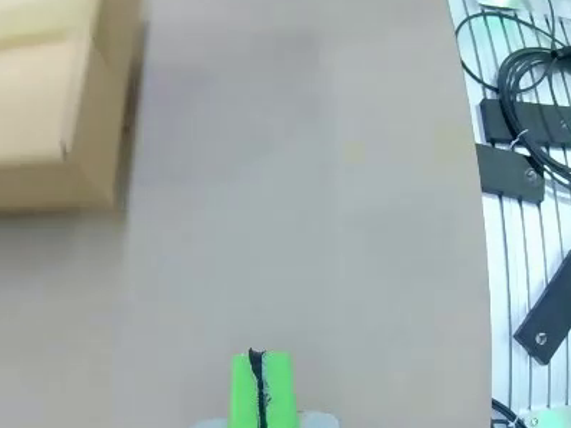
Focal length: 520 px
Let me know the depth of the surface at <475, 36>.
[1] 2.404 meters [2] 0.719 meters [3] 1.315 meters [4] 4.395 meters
2
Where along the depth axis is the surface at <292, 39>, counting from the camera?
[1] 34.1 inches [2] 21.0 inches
2
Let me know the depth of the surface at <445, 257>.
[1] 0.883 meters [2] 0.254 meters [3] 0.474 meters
3
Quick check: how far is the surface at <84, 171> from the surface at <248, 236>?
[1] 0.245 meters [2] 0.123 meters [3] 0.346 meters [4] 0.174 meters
4
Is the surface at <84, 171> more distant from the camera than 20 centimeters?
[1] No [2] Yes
2
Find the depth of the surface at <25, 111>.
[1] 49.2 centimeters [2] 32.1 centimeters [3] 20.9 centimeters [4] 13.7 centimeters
2
